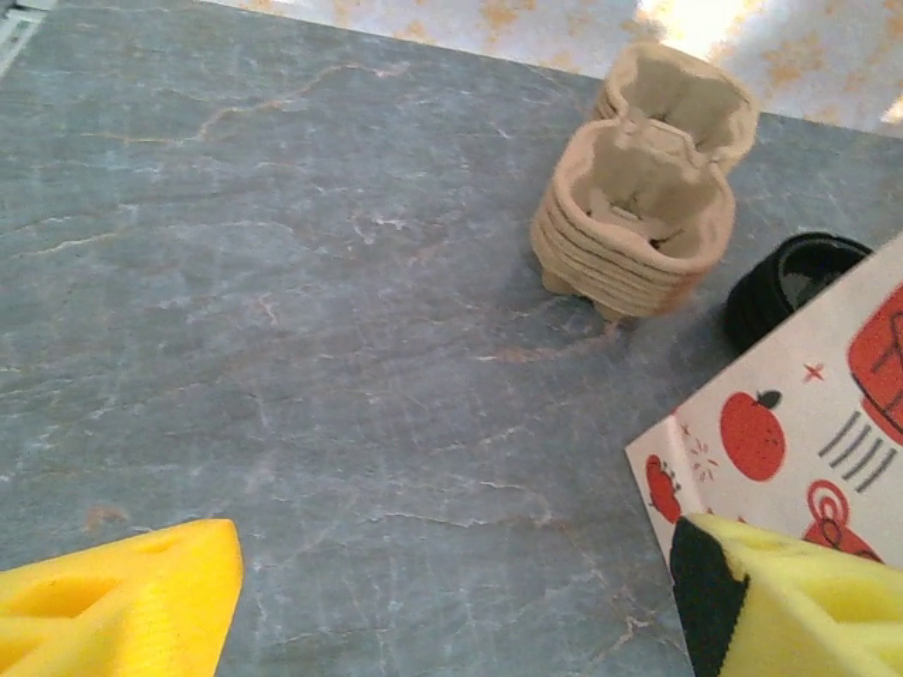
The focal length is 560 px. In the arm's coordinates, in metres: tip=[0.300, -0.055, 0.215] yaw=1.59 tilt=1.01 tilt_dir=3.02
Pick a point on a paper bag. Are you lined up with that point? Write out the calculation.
Paper bag: at (804, 423)
Where the gripper would land if lowered straight down: (367, 625)
Offset right in the image ≈ 0.144 m
Offset up in the image ≈ 0.058 m
Image right, in the arm's axes = (cos(yaw), sin(yaw)) = (cos(1.59), sin(1.59)) = (-0.019, 1.000)
Image up, in the arm's axes = (-sin(yaw), cos(yaw)) = (-1.000, -0.019)
Move = offset right × image right + offset up × image up = 0.144 × (-0.019, 1.000) + 0.058 × (-1.000, -0.019) = (-0.061, 0.143) m
Target = tip + move = (0.300, -0.055) + (-0.061, 0.143) = (0.239, 0.088) m
Length of the move = √((-0.061)² + 0.143²) = 0.155 m
Lined up (within 0.02 m)? 0.155 ≥ 0.02, so no
